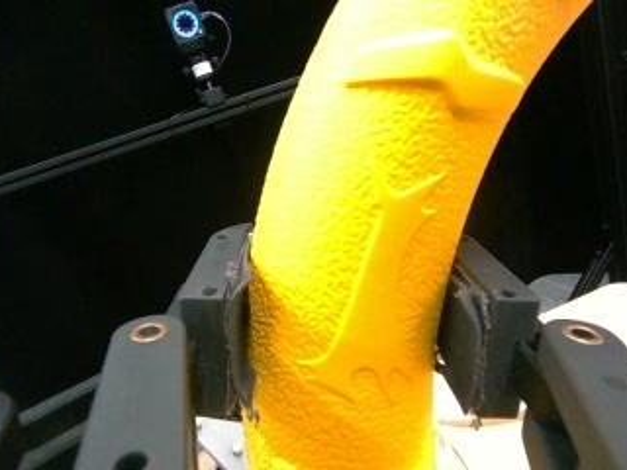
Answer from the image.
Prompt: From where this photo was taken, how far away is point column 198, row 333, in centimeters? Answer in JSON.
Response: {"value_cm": 7.6}

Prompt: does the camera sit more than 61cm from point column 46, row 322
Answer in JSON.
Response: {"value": true}

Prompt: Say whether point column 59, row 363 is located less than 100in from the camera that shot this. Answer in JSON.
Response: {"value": true}

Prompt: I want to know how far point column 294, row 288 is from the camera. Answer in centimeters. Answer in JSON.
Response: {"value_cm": 8.0}

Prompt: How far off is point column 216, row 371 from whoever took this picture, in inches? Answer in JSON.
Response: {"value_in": 3.1}

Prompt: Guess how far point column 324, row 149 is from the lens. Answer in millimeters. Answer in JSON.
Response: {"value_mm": 74}

